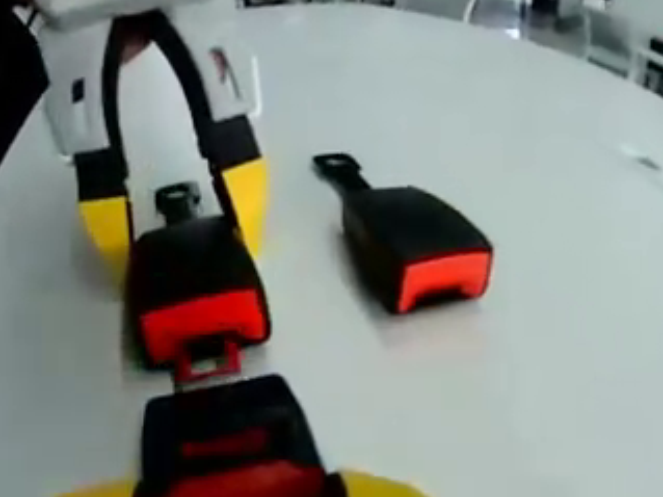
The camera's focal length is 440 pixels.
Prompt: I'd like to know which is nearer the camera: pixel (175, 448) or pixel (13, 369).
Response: Closer: pixel (175, 448)

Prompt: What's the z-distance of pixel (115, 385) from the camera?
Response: Roughly 14.6 centimeters.

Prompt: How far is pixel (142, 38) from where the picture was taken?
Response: Somewhere near 18.2 centimeters.

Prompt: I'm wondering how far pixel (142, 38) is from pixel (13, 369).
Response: approx 16.7 centimeters

